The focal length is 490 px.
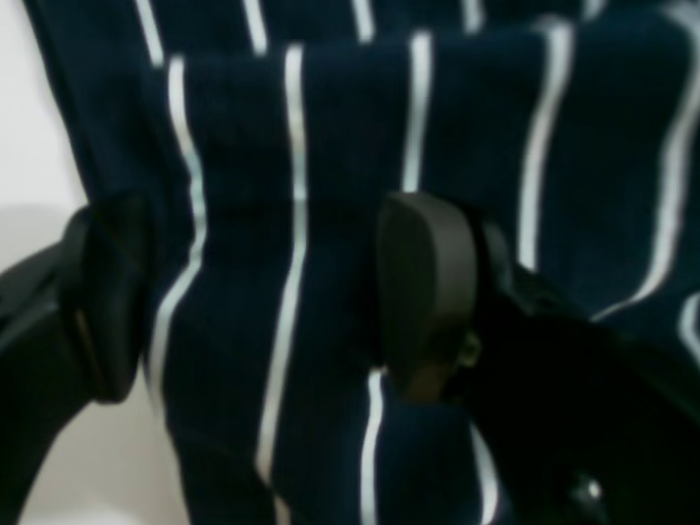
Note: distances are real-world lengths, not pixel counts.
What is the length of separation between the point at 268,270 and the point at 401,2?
0.076 meters

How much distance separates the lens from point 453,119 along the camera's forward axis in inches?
5.00

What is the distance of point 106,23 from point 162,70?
0.020 meters

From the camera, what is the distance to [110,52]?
0.119 metres

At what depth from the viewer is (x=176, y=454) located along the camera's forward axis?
0.134 metres

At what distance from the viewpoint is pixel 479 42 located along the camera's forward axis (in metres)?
0.125

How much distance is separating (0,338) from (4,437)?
0.049 feet

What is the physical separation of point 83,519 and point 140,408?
0.042 metres

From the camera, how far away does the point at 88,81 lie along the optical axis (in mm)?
119

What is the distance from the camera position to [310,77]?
11.9 cm

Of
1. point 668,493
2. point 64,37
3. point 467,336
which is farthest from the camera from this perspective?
point 64,37

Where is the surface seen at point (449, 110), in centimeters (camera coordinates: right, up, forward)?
(2.4, 3.8, 12.7)

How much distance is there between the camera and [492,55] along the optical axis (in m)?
0.125

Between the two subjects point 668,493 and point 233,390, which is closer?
point 668,493

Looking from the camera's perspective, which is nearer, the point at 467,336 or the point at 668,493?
the point at 668,493

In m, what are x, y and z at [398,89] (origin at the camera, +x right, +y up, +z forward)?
(0.011, 0.043, 0.123)

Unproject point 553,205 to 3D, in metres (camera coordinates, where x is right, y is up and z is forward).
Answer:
(0.049, 0.014, 0.128)

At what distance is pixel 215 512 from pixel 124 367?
6.8cm

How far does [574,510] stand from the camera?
2.88 inches

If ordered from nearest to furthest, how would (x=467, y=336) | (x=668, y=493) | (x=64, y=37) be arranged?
1. (x=668, y=493)
2. (x=467, y=336)
3. (x=64, y=37)

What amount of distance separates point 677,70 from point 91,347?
144mm

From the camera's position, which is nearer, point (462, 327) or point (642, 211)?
point (462, 327)

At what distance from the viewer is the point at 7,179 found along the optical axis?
12.4 cm
